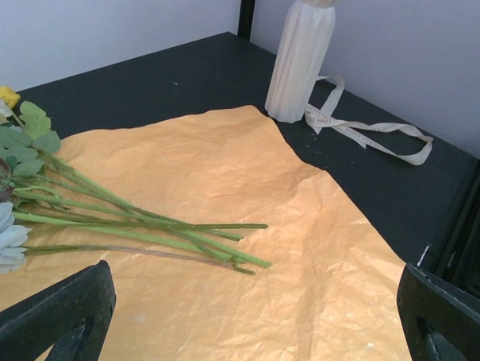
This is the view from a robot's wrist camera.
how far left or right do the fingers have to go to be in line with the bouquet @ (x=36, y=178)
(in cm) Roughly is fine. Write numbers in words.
left: twenty-seven centimetres
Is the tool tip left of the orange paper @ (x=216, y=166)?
no
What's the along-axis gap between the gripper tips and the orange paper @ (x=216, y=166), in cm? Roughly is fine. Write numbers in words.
thirty-eight centimetres
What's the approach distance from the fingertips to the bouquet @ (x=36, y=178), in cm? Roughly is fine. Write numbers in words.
twenty-six centimetres
